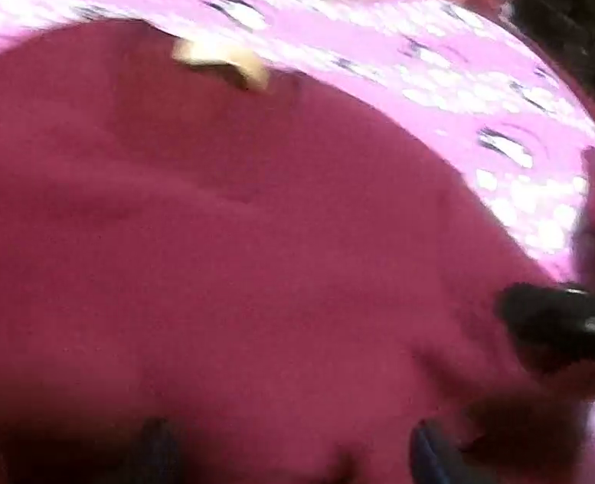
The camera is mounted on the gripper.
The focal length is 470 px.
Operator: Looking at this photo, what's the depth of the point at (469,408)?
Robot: Looks like 7.3 in.
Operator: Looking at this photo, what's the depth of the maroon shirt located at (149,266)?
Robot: Looks like 6.6 in.
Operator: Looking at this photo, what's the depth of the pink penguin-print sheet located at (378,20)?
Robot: Looks like 18.1 in.
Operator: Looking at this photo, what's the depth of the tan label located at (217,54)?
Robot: Looks like 8.9 in.
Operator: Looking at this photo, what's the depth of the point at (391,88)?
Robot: Looks like 13.8 in.
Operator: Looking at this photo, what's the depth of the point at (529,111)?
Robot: Looks like 15.3 in.
